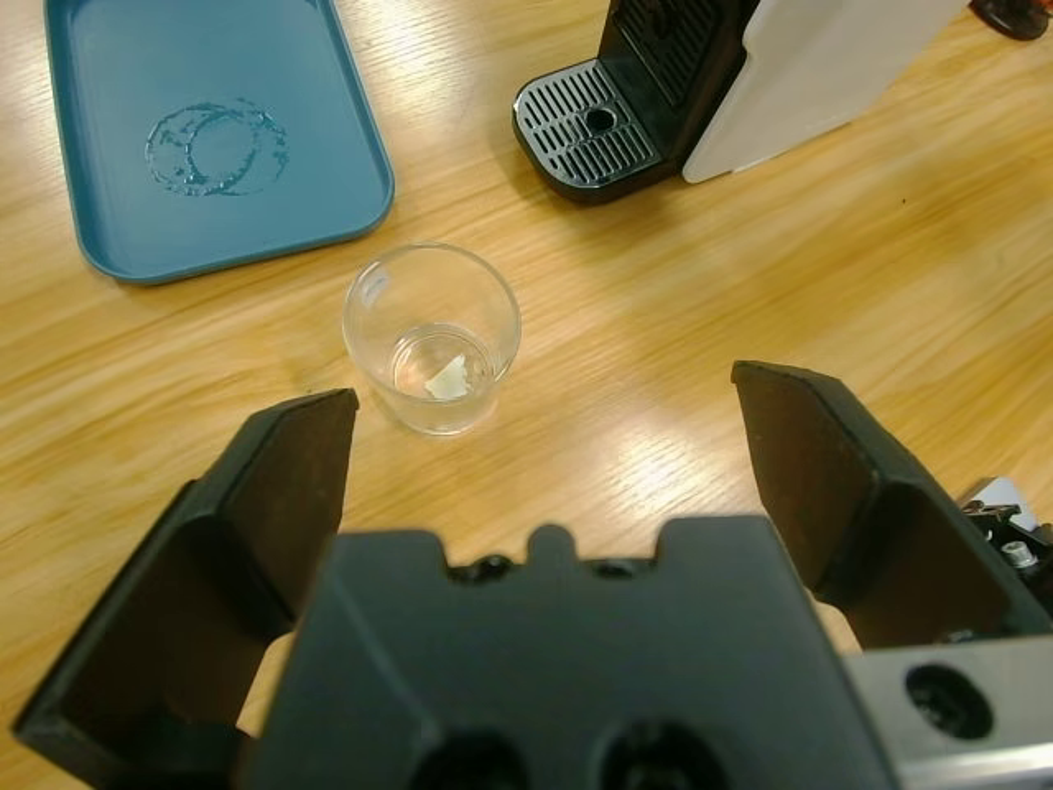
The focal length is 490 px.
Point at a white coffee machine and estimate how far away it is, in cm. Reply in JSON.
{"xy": [772, 74], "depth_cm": 25.4}
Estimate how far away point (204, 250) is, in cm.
27.1
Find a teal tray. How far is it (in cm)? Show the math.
Position in the image: (214, 134)
Edge pixels: (63, 148), (364, 97)
Size in the image = √((364 - 63)² + (148 - 97)²) = 305 px
Actual size ≈ 17.2 cm
Depth = focal length × actual size / size in the image = 490 × 17.2 / 305 = 27.6 cm
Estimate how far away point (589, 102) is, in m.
0.306
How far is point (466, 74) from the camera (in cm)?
32.6
